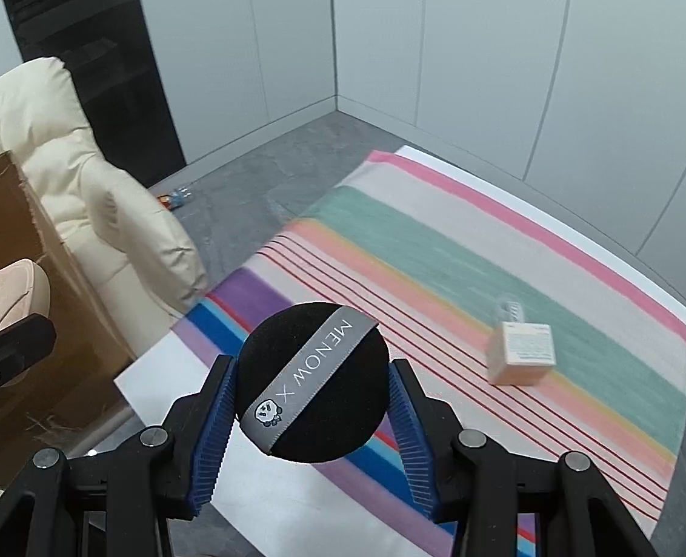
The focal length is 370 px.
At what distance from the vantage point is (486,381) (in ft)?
1.122

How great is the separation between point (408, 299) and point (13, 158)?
0.515 meters

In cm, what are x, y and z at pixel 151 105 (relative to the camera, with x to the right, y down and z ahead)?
(-59.8, -55.3, 98.2)

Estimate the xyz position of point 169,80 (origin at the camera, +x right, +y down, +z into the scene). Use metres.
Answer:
(-0.538, -0.633, 0.970)

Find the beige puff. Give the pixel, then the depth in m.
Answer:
(10, 301), 0.119 m

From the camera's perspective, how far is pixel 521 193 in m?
1.184

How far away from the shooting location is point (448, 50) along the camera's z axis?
1.039 m

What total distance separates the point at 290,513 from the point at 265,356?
231 mm

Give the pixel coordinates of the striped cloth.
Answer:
[459, 276]

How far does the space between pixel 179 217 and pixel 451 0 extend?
116.1 centimetres

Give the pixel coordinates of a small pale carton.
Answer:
[522,353]

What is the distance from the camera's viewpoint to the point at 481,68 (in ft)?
3.276

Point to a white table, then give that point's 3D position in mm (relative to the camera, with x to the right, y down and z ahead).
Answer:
(307, 494), at (-26, 184, 278)

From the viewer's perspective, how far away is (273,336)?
4.74 inches

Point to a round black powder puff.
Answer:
(313, 381)

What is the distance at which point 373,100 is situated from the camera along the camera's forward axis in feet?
4.685

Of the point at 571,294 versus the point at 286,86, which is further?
the point at 286,86

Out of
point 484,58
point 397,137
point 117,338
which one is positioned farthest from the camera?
point 397,137

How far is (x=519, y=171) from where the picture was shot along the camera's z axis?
113.8 centimetres

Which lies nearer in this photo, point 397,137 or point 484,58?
point 484,58

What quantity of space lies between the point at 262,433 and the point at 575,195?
124.6cm

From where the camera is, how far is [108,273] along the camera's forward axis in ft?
1.587
